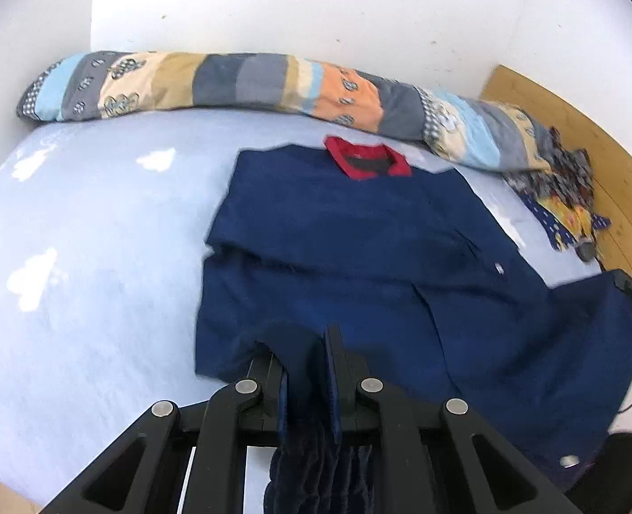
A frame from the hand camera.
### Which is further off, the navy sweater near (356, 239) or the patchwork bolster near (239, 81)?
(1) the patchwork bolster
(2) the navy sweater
(1) the patchwork bolster

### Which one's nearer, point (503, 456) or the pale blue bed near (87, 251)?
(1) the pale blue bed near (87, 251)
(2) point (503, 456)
(2) point (503, 456)

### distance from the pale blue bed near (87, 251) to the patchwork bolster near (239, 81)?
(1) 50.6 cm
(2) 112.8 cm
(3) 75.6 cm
(1) 50.6 cm

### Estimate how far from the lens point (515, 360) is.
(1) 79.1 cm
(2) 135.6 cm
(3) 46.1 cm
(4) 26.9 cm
(4) 26.9 cm

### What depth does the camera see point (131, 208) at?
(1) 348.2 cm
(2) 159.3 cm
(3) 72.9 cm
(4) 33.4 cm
(4) 33.4 cm

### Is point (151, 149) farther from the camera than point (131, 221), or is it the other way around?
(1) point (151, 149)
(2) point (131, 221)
(1) point (151, 149)

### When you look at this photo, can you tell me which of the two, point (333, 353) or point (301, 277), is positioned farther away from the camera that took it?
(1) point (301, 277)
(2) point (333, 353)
(1) point (301, 277)

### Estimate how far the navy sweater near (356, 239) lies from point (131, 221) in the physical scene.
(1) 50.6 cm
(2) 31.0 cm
(2) 31.0 cm

